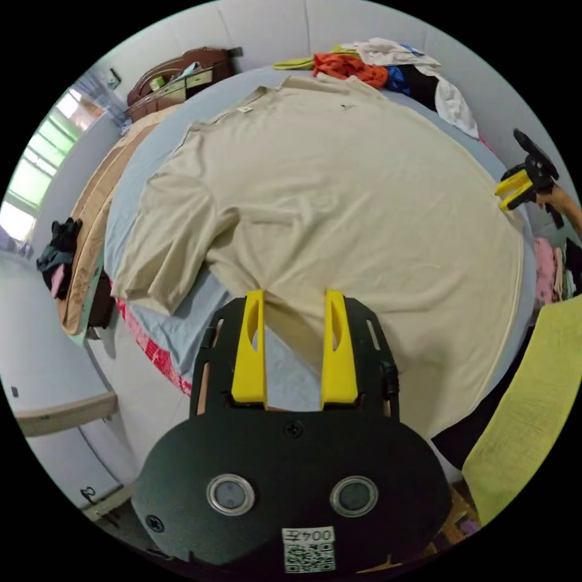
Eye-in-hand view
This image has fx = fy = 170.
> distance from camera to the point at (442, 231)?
From the lens, the point at (442, 231) is about 200 millimeters away.
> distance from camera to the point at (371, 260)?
From the lens, the point at (371, 260) is about 205 millimeters away.
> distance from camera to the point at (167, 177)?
From the lens, the point at (167, 177) is about 247 millimeters away.
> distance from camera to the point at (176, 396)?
From the lens, the point at (176, 396) is about 207 millimeters away.
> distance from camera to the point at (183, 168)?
From the lens, the point at (183, 168) is about 249 millimeters away.
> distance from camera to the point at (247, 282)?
From the lens, the point at (247, 282) is about 208 millimeters away.
